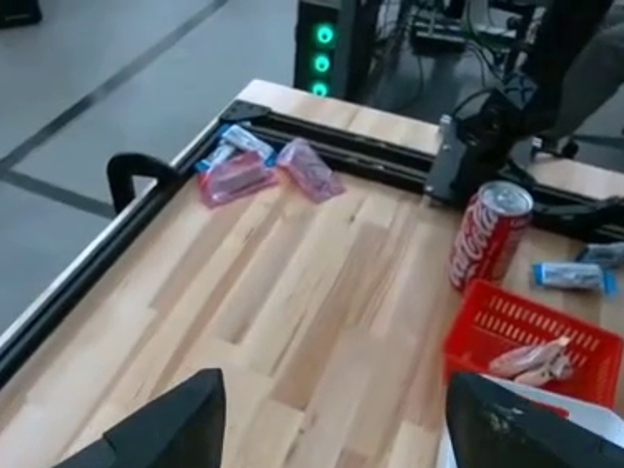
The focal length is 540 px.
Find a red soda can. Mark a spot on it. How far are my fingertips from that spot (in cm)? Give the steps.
Where the fingertips would meet: at (342, 399), depth ≈ 11.0 cm
Red soda can: at (495, 224), depth ≈ 53.8 cm
Ahead = object depth - fingertip depth = 53.8 - 11.0 = 42.8 cm
Right of the fingertips ≈ 19.2 cm
Down from the fingertips ≈ -10.0 cm
Straight-line distance = √(ahead² + right² + down²) = √(42.8² + 19.2² + (-10.0)²) = 48.0 cm
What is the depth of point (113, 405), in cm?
50.9
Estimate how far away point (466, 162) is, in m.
0.69
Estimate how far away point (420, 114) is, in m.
2.36
